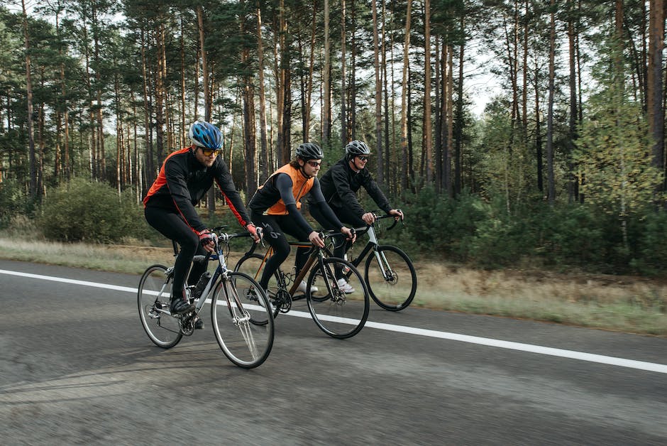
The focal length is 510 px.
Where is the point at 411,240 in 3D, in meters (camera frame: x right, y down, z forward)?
(2.70, 0.60, 17.50)

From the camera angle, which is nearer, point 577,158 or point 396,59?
point 577,158

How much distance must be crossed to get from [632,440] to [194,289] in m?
3.67

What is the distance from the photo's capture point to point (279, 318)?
6.22 m

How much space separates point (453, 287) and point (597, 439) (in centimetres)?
782

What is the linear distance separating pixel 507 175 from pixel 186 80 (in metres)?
24.5

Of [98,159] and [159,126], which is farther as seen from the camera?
[98,159]

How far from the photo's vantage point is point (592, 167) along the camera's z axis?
1466cm

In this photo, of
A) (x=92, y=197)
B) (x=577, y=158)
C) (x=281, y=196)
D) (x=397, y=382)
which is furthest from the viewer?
(x=92, y=197)

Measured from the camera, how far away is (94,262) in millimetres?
11805

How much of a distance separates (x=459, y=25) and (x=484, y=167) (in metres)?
9.06

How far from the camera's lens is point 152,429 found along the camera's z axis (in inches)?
126

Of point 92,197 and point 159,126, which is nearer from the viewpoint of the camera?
point 92,197

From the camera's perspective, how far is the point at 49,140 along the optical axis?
47531 mm

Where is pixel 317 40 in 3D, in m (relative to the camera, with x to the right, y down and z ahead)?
(-0.95, -10.82, 30.12)

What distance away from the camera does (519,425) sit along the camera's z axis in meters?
3.20

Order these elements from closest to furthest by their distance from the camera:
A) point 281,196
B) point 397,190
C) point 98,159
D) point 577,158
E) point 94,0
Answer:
point 281,196 < point 577,158 < point 397,190 < point 94,0 < point 98,159

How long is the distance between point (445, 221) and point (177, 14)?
867 inches

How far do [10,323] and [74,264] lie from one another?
5.90 meters

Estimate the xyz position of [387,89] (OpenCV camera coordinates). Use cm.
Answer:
(405, -992, 3791)

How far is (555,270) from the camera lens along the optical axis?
14805 mm

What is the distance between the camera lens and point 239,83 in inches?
1077

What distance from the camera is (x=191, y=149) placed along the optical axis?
4.80 metres
